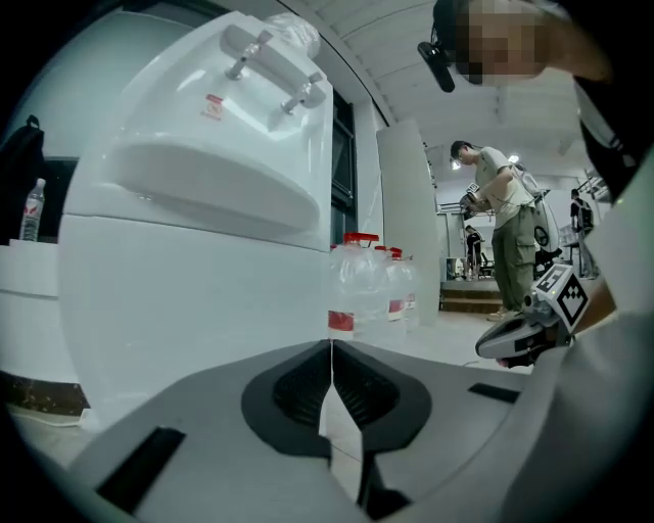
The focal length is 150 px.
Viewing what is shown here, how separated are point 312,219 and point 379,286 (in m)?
0.34

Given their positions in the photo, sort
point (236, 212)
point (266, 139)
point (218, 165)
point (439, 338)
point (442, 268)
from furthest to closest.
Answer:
point (442, 268) → point (439, 338) → point (266, 139) → point (236, 212) → point (218, 165)

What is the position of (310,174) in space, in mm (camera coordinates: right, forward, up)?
(-28, 226, 141)

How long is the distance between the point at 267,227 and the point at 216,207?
0.05m

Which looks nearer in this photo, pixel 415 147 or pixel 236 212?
pixel 236 212

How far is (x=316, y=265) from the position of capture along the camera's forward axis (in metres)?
0.21

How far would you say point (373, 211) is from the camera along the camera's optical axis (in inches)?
50.14

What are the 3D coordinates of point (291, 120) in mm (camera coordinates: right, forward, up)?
(-63, 209, 248)

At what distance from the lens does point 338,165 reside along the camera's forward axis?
4.814ft

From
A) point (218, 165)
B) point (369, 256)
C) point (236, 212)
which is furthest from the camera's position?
point (369, 256)

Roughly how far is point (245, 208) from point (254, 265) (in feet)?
0.18

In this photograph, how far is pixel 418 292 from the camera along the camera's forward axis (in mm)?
1015

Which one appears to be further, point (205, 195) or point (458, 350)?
point (458, 350)

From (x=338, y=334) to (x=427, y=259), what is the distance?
92.0 cm

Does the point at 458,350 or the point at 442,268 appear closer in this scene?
the point at 458,350

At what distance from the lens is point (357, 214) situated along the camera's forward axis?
1.37 metres

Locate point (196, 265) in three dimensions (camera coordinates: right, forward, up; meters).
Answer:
(-0.104, 0.101, -0.002)

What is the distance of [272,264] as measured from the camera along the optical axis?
0.16 metres

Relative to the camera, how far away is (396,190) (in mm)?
1155

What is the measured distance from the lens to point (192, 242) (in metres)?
0.10

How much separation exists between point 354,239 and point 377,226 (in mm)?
868

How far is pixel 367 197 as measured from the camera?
1.32 metres

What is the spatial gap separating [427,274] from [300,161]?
111.1 cm
